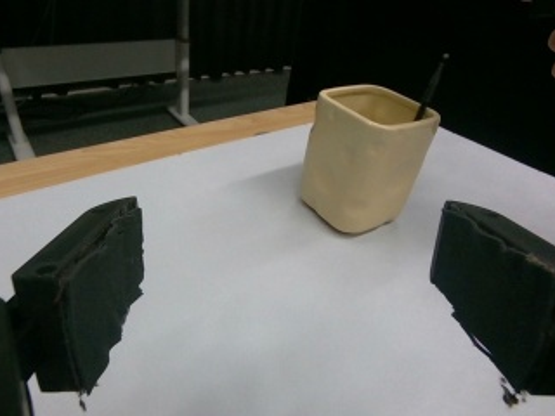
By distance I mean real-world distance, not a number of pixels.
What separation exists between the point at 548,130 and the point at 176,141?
0.850 metres

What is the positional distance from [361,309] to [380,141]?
0.126 m

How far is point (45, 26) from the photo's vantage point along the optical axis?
162.2 centimetres

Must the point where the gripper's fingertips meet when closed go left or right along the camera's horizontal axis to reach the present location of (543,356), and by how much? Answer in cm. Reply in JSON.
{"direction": "right", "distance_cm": 4.6}

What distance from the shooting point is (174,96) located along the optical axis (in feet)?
6.945

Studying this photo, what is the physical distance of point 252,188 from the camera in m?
0.391

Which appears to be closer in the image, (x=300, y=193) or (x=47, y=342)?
(x=47, y=342)

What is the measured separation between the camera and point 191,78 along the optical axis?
2.323 metres

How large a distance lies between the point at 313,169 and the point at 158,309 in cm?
18.0

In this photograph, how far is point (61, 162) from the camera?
1.349ft

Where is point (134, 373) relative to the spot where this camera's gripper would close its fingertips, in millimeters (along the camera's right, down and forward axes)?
(-86, 89, 100)

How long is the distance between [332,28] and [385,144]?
1241mm

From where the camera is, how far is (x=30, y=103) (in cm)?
176.6

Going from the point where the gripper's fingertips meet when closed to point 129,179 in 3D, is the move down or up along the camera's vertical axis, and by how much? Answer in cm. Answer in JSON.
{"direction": "up", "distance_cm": 3.7}

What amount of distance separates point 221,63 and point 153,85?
46.5 centimetres

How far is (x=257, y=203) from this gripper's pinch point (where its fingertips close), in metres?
0.257

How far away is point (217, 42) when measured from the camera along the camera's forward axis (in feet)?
7.507

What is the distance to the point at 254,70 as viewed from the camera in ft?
8.480

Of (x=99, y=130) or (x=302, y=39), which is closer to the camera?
(x=302, y=39)

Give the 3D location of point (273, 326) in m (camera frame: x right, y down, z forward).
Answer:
(-0.003, 0.081, 0.257)

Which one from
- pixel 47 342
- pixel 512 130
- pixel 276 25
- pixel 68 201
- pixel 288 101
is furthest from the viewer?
pixel 276 25

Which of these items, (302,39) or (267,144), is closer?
(267,144)

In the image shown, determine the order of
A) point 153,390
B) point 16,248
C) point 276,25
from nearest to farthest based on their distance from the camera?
point 153,390, point 16,248, point 276,25

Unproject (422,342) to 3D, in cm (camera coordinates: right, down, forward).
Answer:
(10.0, 9.4, 26.8)

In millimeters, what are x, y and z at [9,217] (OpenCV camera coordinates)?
(-224, 8, 300)

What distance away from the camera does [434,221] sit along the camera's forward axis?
1.287ft

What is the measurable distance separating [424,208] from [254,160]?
0.631 feet
